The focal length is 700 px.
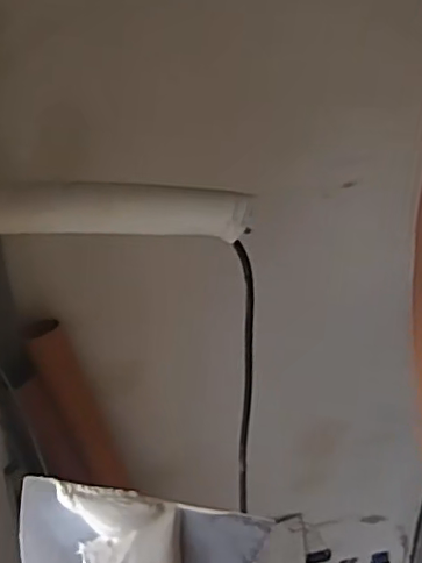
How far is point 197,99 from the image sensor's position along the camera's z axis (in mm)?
1607

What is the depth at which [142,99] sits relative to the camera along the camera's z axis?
5.218 feet

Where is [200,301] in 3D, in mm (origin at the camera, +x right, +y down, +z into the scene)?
(-34, 60, 1869)

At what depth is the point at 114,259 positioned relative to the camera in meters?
1.878

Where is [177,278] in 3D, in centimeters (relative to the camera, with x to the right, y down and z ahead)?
(-9.6, -0.2, 187.8)

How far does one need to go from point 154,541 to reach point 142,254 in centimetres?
155.1

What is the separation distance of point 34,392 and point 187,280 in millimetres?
506

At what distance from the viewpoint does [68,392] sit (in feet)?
5.534

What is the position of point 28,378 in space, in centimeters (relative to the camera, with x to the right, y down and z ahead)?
(-44.1, 23.5, 162.8)

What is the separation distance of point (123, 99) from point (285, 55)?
355mm

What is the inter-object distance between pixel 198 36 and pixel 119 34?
16.7 cm

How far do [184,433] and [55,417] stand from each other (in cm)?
40.3

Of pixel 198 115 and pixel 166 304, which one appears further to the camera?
pixel 166 304

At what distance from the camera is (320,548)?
239.2 centimetres

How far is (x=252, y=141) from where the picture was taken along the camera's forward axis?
164.4 centimetres

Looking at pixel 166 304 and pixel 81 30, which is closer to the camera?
pixel 81 30

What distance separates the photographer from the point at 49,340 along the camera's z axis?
1.654m

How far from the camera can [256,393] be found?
2.287 metres

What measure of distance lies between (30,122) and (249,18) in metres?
0.507

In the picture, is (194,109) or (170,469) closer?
(194,109)

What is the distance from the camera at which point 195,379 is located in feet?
6.171
